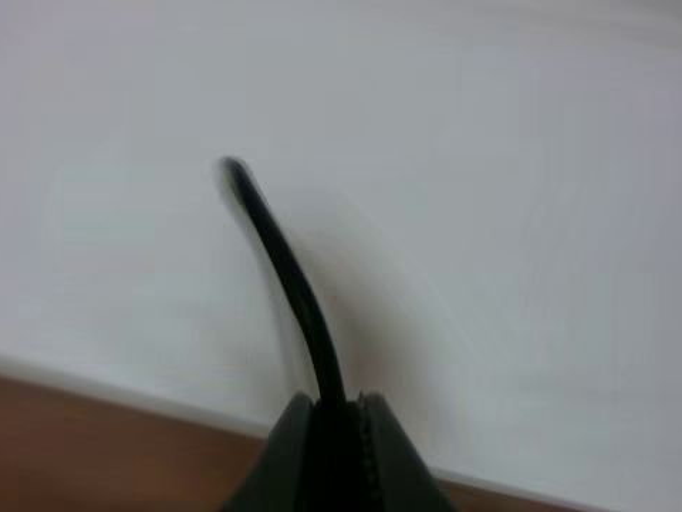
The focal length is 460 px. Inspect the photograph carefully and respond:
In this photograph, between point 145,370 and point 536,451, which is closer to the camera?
point 536,451

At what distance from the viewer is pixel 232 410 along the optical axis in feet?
1.322

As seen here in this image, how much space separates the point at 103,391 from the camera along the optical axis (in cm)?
40.2

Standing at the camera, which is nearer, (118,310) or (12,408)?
(118,310)

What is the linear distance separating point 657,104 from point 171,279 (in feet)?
1.075

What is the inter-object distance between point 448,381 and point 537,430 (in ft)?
0.254

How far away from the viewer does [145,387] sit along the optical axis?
0.403m

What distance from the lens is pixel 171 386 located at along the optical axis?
398 millimetres

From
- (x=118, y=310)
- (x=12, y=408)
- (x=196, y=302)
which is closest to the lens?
(x=196, y=302)

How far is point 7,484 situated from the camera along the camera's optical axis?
0.348m

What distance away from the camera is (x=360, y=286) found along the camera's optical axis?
0.302m

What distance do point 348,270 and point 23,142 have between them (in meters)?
0.222

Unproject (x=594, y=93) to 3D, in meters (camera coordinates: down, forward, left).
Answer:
(-0.096, 0.271, -0.150)

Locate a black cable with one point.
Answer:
(287,278)

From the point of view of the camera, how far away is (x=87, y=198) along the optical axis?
0.298m

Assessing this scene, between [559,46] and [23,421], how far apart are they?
489 millimetres

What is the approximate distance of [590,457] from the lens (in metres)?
0.336

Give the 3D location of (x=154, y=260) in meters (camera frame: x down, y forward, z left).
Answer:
(0.003, 0.315, 0.128)
